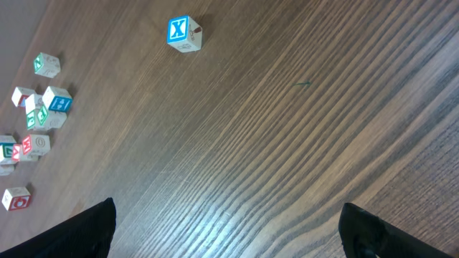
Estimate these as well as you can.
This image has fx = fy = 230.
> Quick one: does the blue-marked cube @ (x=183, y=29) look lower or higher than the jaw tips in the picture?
higher
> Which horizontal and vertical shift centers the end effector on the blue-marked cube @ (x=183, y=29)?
left 51 millimeters, up 64 millimeters
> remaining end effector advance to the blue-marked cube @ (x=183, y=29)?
215 millimeters
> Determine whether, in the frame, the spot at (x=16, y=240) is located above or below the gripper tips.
below
